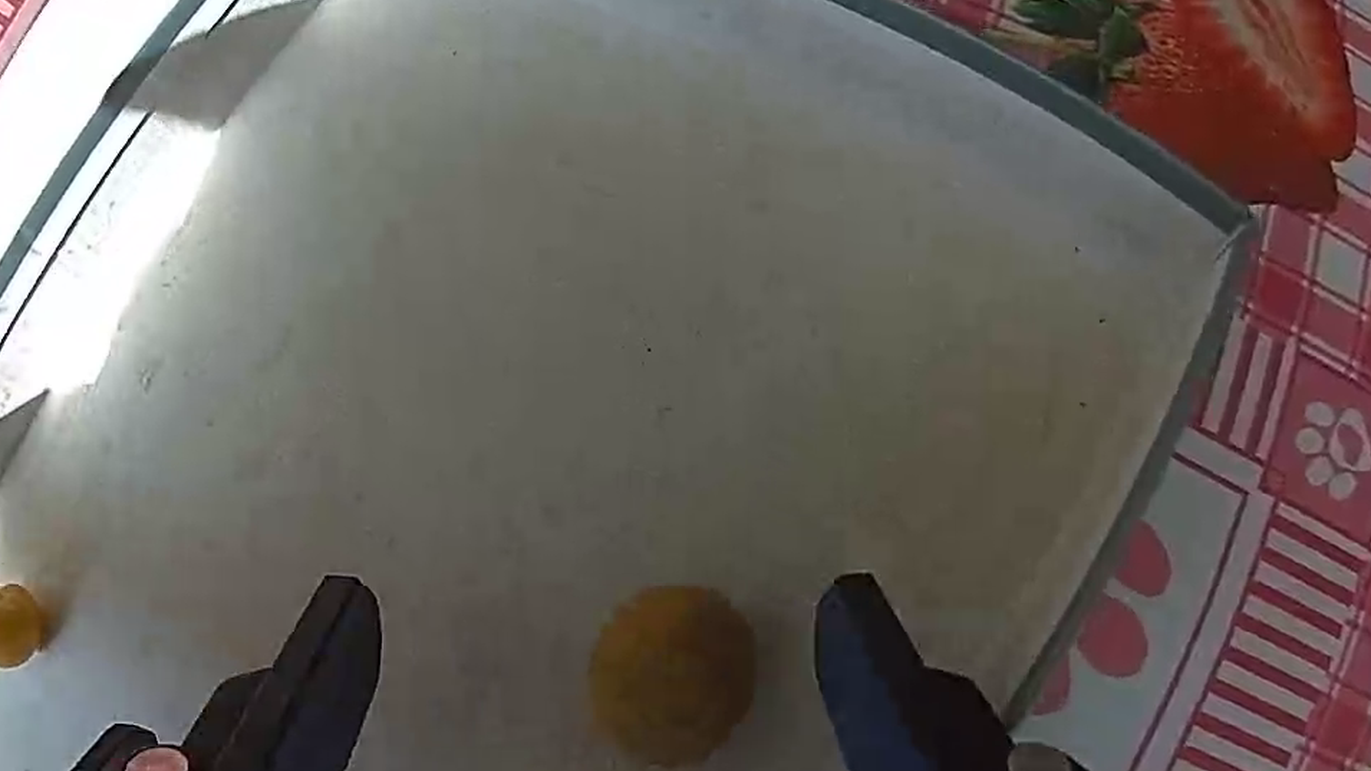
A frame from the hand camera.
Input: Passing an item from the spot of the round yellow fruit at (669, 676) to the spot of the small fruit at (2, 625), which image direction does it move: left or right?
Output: left
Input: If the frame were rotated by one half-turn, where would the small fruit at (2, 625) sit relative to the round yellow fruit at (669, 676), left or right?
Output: right
